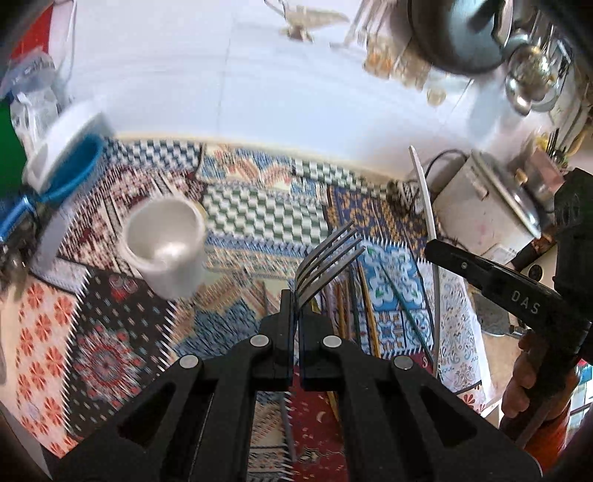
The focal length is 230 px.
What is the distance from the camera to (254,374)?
69 mm

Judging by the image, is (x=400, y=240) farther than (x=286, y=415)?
Yes

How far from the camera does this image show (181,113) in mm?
328

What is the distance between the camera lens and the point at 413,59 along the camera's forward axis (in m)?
0.262

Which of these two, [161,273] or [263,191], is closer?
[161,273]

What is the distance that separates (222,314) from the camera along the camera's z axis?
0.251 meters

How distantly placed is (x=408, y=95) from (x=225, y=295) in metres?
0.451

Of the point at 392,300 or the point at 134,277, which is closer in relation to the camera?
the point at 134,277

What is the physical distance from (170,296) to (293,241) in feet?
0.631

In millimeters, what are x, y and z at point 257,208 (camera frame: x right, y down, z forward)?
(-63, -49, 359)

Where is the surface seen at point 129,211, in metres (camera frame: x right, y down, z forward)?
(-0.263, -0.043, 0.286)

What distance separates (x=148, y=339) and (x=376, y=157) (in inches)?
20.11

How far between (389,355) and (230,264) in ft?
0.839

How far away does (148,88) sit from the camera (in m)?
0.270

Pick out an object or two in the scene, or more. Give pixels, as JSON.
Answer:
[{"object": "cloth", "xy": [111, 356]}, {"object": "fork", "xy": [327, 259]}]

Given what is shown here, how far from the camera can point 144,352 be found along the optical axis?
192 mm

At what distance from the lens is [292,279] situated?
307 millimetres

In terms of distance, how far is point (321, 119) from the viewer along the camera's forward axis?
37.2cm
